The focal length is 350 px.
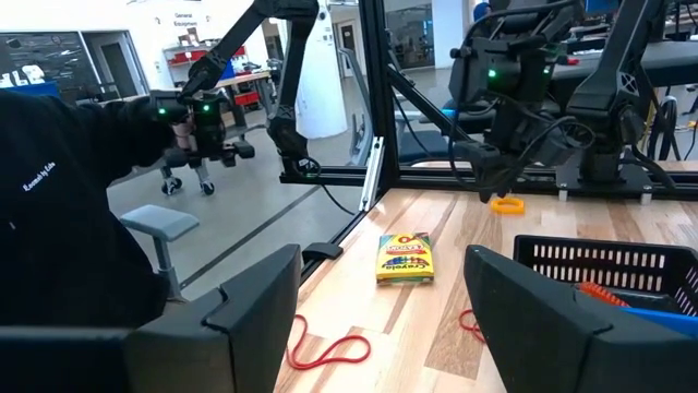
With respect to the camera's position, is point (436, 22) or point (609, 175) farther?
point (436, 22)

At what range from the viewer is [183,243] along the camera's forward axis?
2.548 metres

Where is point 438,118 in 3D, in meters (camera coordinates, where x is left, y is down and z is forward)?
(-0.159, -0.139, 0.625)

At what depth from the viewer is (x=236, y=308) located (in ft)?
0.218

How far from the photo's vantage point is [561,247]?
1.251 feet

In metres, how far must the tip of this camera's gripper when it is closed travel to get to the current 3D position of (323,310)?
0.329

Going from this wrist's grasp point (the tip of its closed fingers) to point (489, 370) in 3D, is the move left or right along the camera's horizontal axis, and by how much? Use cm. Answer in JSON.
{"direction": "right", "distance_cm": 11.3}

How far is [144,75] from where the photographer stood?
4.710 metres

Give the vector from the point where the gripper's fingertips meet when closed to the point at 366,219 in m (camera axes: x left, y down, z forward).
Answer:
(-0.021, 0.021, 0.503)

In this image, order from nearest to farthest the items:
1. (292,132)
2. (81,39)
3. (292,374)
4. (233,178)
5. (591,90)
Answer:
(292,374), (591,90), (292,132), (233,178), (81,39)

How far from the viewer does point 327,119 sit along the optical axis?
14.094ft

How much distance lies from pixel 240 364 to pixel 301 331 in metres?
0.347

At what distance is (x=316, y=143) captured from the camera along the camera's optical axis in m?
4.352

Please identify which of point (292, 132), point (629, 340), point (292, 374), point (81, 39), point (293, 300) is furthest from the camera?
point (81, 39)

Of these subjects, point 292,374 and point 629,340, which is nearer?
point 629,340

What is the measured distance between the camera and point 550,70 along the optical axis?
0.423 metres

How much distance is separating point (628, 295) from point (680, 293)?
3.9 cm

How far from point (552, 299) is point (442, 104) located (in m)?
1.080

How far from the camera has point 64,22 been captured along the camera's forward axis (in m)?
4.061

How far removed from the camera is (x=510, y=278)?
8.0cm

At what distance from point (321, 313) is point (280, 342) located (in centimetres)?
34.0

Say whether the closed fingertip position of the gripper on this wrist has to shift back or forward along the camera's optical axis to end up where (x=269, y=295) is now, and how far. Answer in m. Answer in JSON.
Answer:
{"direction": "back", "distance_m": 0.031}

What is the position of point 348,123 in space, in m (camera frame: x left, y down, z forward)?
(0.007, -0.922, 4.468)

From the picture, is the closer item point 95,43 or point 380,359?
point 380,359

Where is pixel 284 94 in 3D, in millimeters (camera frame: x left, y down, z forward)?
(138, -217, 749)

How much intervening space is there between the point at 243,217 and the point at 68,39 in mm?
3416

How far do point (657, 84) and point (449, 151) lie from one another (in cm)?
72.1
